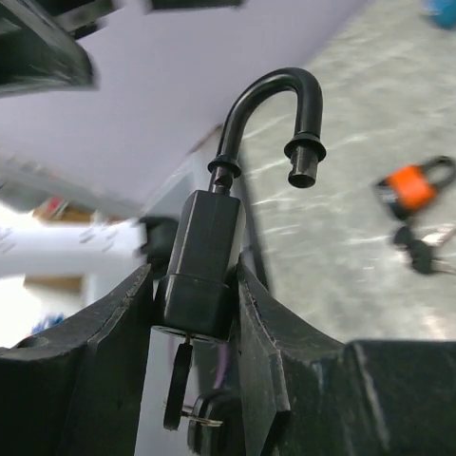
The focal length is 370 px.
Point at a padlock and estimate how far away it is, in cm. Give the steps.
Pixel: (408, 190)
Edge pixels: (409, 165), (431, 202)
Apparent size = √((431 - 409)² + (202 - 165)²) = 43 px
Real size ≈ 4.1 cm
Distance = focal length × real size / apparent size = 370 × 4.1 / 43 = 35.3 cm
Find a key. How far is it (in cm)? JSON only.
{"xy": [425, 261], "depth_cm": 33.9}
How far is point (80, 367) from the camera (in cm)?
6.4
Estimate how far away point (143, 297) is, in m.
0.119
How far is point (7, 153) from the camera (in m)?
0.721
